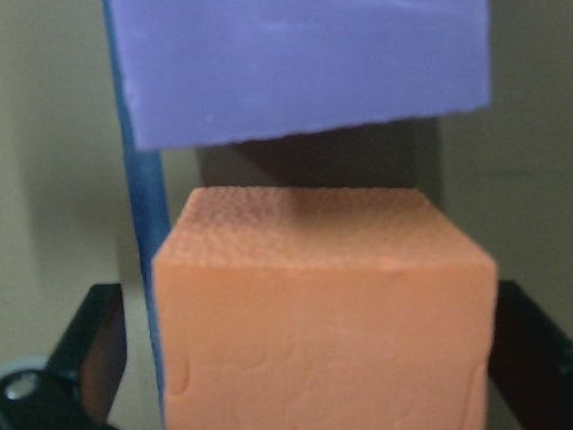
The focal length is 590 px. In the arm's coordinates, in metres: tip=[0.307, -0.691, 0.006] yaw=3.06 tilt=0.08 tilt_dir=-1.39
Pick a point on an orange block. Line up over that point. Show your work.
Orange block: at (327, 331)
Where the gripper would land: (302, 296)
Error right in the image ~ 0.003 m
Error up in the image ~ 0.013 m (as if seen from straight overhead; perspective puts the point's pixel below the landing spot)
Image right, in the arm's axes = (cos(yaw), sin(yaw)) = (cos(3.06), sin(3.06)) = (-0.997, 0.082)
Image up, in the arm's axes = (-sin(yaw), cos(yaw)) = (-0.082, -0.997)
Move = error right * image right + error up * image up = 0.003 * (-0.997, 0.082) + 0.013 * (-0.082, -0.997) = (-0.004, -0.013) m
Goal = tip + move = (0.307, -0.691) + (-0.004, -0.013) = (0.303, -0.704) m
Length of the move = sqrt((-0.004)**2 + (-0.013)**2) = 0.014 m
Lined up to begin with (within 0.02 m)? 0.014 < 0.02, so yes
